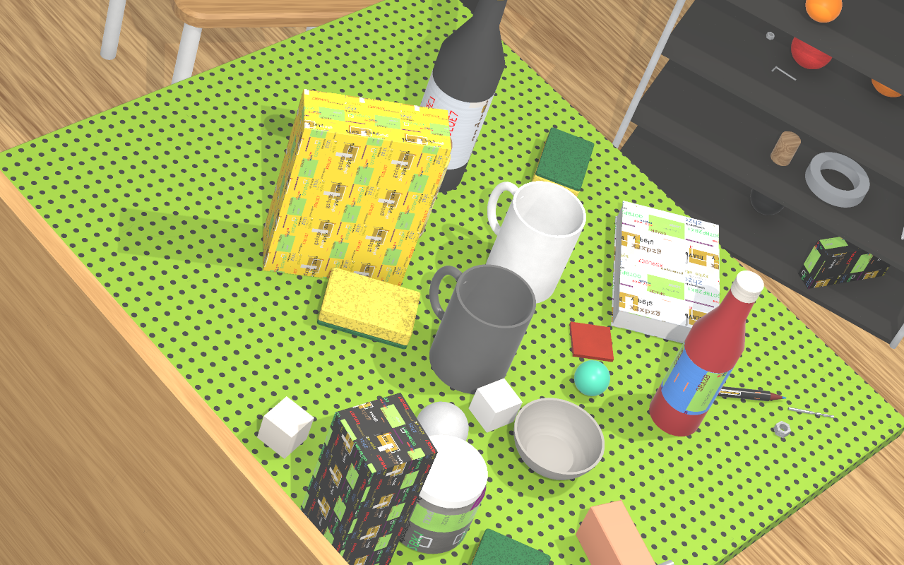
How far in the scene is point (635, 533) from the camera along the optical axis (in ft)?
6.601

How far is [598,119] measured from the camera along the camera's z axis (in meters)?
3.784

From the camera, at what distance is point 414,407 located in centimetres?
211.4

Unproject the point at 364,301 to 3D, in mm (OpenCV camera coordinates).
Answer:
(-96, 21, 2158)

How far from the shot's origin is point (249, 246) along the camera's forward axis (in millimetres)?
2204

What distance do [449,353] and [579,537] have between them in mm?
242

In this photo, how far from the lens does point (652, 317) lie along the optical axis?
7.402ft

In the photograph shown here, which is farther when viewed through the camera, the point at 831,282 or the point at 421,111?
the point at 831,282

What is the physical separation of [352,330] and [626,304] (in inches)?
12.83

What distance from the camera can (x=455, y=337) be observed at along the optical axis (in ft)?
6.892

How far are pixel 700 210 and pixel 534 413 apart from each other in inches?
63.90

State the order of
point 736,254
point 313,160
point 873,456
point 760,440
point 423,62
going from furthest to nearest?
point 736,254, point 873,456, point 423,62, point 760,440, point 313,160

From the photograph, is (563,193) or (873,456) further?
(873,456)

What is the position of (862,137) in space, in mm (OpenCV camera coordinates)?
(711, -251, 3409)

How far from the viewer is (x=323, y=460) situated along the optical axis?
186.1 centimetres

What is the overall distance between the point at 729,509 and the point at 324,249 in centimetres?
52.4

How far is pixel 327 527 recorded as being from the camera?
6.191 feet
